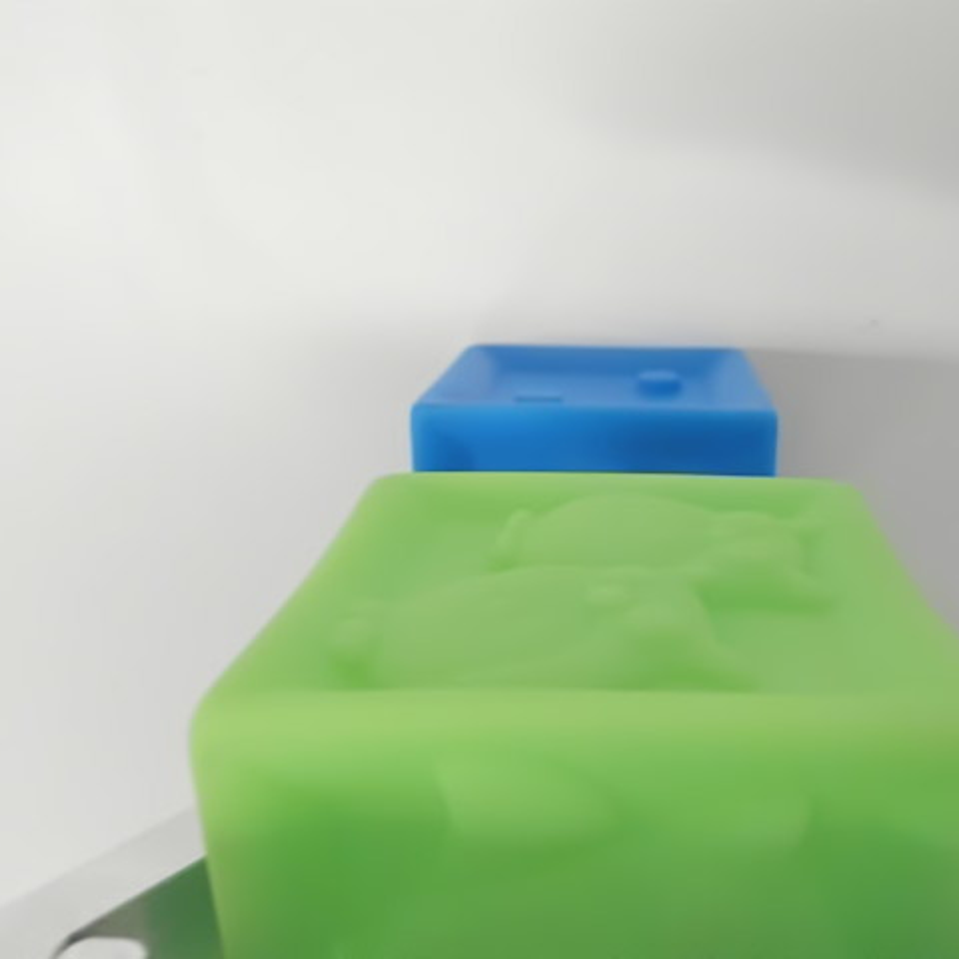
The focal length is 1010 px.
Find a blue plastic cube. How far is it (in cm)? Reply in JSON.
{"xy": [512, 408], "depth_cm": 15.0}
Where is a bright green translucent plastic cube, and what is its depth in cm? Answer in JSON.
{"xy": [560, 714], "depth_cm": 7.0}
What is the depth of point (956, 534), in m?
0.208
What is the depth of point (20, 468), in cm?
20.5
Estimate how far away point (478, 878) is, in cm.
7.3
